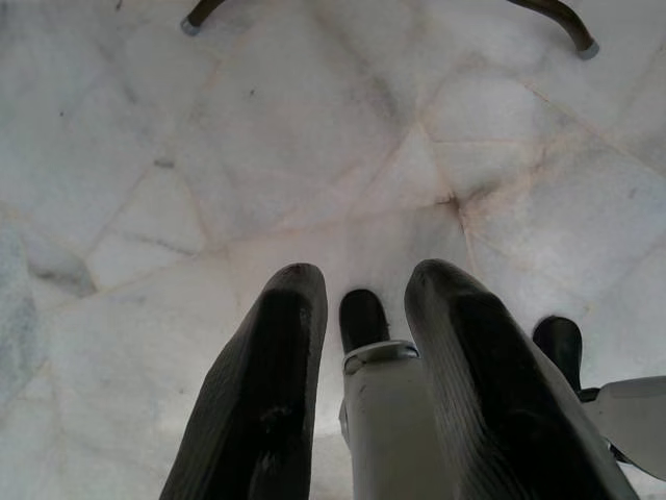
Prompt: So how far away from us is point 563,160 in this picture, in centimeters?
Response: Roughly 65.1 cm

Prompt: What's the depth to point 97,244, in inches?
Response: Roughly 26.6 in

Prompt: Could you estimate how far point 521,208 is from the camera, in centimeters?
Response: Roughly 64.9 cm

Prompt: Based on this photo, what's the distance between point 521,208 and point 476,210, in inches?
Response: Roughly 2.8 in

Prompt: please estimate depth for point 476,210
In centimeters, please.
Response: Roughly 65.1 cm

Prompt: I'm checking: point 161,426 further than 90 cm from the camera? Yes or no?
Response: No

